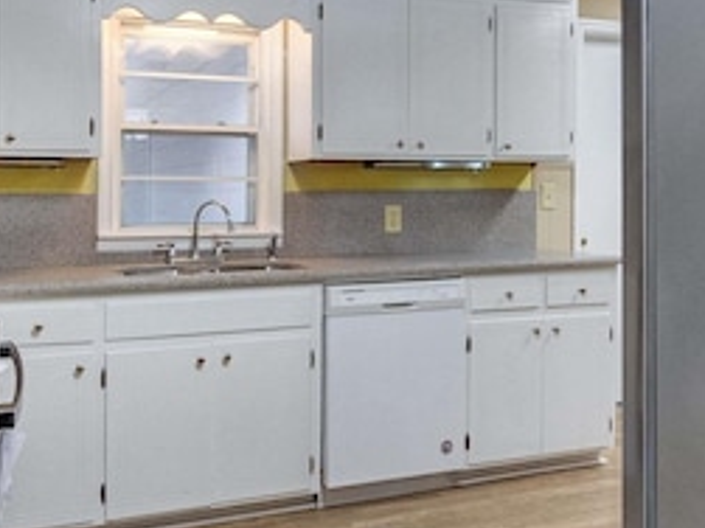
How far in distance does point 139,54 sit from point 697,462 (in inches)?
109

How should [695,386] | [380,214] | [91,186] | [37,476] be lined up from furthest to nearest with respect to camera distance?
[380,214] > [91,186] > [37,476] > [695,386]

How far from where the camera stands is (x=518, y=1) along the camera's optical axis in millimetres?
3576

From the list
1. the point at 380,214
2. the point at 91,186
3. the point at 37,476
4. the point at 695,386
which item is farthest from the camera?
the point at 380,214

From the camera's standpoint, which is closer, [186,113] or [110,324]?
[110,324]

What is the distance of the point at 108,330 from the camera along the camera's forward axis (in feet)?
8.48

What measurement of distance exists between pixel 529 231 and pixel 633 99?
121 inches

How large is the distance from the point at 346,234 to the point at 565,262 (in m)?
0.96

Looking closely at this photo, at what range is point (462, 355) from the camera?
3.25 meters

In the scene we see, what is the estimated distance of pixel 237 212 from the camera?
3.41 m

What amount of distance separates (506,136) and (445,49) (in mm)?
514

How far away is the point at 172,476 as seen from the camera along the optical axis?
274 cm

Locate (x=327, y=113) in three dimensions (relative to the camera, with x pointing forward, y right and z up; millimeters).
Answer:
(3214, -122, 648)

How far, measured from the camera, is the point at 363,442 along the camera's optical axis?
3.07 m

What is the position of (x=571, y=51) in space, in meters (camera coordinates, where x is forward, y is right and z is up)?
(3.72, 1.02, 1.03)

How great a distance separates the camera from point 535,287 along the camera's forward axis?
11.2 feet

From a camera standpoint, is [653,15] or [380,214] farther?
[380,214]

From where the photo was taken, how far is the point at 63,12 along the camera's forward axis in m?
2.69

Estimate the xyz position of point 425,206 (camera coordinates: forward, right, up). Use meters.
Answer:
(3.80, 0.33, 0.30)

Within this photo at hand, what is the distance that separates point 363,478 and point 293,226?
1117mm

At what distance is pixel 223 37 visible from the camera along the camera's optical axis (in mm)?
3285

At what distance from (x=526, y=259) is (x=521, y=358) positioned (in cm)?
42

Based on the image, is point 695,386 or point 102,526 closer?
point 695,386
